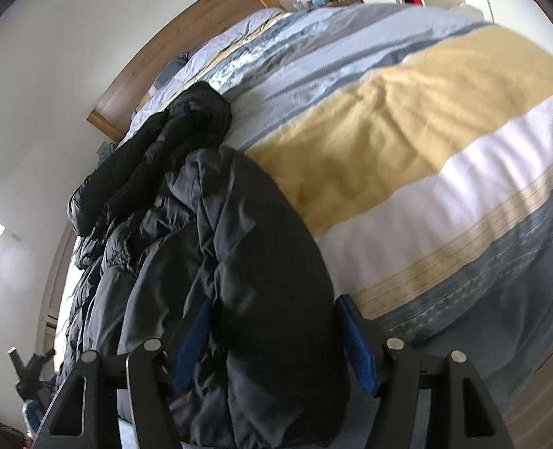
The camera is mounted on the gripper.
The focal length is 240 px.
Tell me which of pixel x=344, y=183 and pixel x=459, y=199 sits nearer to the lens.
Between pixel x=344, y=183 and pixel x=459, y=199, the lens is nearest to pixel x=459, y=199.
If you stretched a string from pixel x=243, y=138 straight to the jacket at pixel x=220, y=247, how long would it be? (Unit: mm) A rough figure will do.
Pixel x=243, y=138 and the jacket at pixel x=220, y=247 sit about 226 mm from each other.
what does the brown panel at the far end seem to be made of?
it looks like it's made of wood.
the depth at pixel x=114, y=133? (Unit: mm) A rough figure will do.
Pixel x=114, y=133 lies at roughly 1648 mm from the camera.
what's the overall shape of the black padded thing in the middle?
long and lumpy
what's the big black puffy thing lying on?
a bed with striped covers
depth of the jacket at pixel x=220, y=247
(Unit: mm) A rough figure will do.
Judging by eye, the jacket at pixel x=220, y=247 is 135 mm from the camera.
